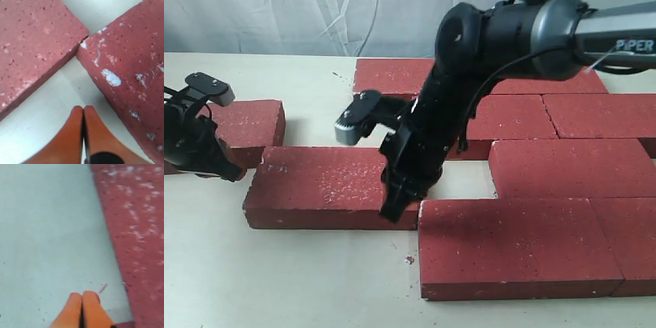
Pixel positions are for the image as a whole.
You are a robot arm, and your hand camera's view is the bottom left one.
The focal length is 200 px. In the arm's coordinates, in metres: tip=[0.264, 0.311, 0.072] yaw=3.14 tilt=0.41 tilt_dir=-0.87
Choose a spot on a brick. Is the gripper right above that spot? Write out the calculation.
Brick: at (158, 238)
Going straight down, the gripper lands at: (104, 283)
Offset right in the image ≈ 0.045 m
Offset up in the image ≈ 0.043 m
Image right, in the arm's axes = (cos(yaw), sin(yaw)) = (cos(3.14), sin(3.14)) = (-1.000, 0.002)
Image up, in the arm's axes = (-sin(yaw), cos(yaw)) = (-0.002, -1.000)
Move = offset right × image right + offset up × image up = 0.045 × (-1.000, 0.002) + 0.043 × (-0.002, -1.000) = (-0.045, -0.043) m
Target = tip + move = (0.264, 0.311) + (-0.045, -0.043) = (0.219, 0.268) m
Distance to move = √((-0.045)² + (-0.043)²) = 0.062 m
Lined up (within 0.02 m)? 0.062 ≥ 0.02, so no
